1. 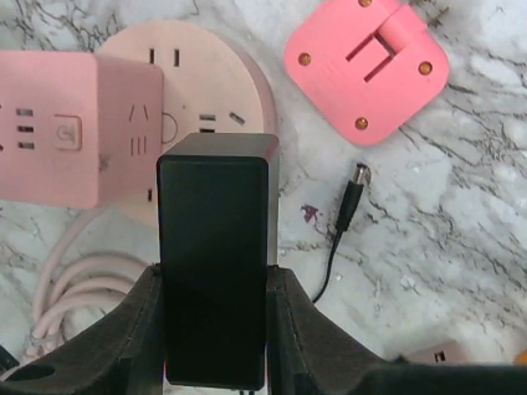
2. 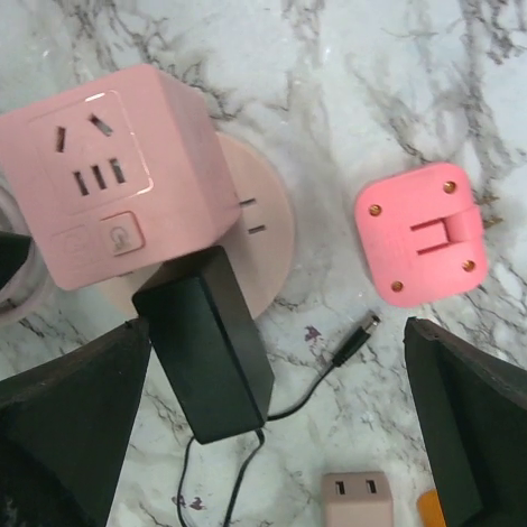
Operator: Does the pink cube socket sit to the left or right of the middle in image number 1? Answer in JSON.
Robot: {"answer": "left"}
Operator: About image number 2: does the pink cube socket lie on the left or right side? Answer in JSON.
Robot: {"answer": "left"}
